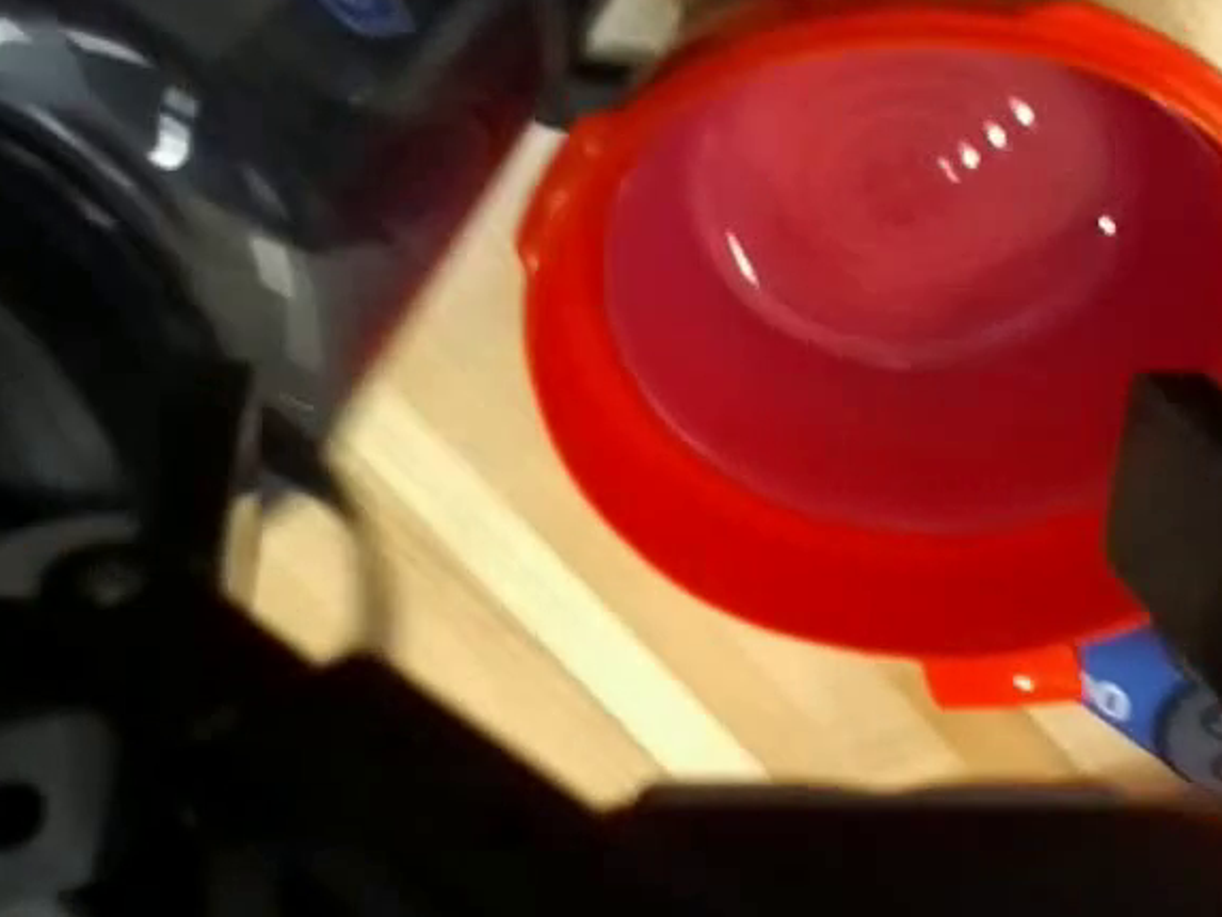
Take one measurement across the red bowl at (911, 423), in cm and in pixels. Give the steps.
Physical size ≈ 14.0 cm
Opposite edges: (661, 573), (1186, 52)
Size in pixels = √((1186 - 661)² + (573 - 52)²) = 740 px
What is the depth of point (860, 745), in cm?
43.8
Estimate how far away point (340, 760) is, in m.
0.088
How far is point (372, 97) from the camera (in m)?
0.211
